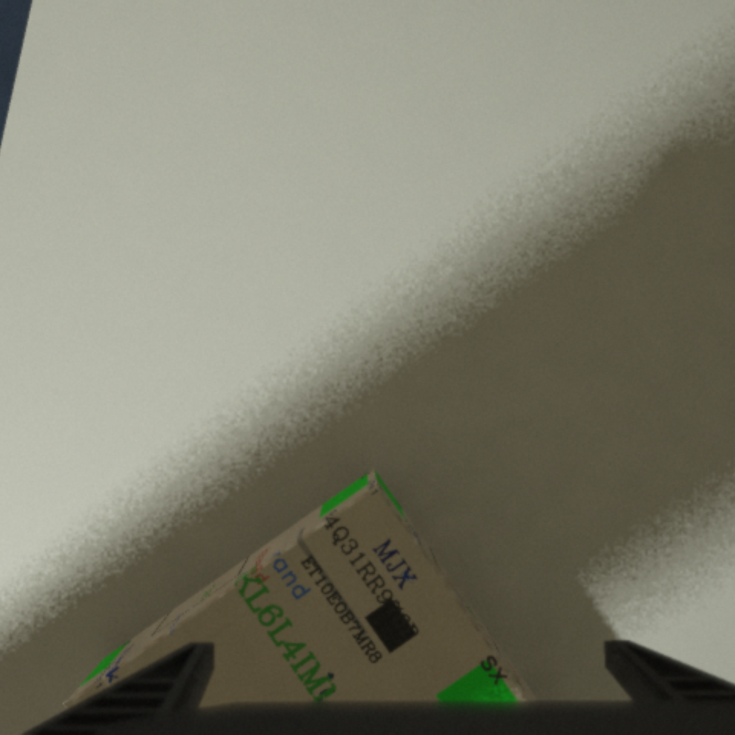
Q: Could you tell me the side and height adjustment to line the gripper up with the spot at (340, 167)?
A: 0.012 m left; 0.111 m up.
Q: how much further forward from fingertips to the spot at (340, 167)
A: Approx. 0.130 m.
Q: Gripper-frame vertical error to the spot at (706, 377)?
A: 0.043 m up.
Q: Is the spot at (706, 377) left or right of the gripper, and by how much?
A: 0.105 m right.
Q: What forward distance along the gripper's axis separates the fingertips from the spot at (706, 377)?
A: Approx. 0.127 m.
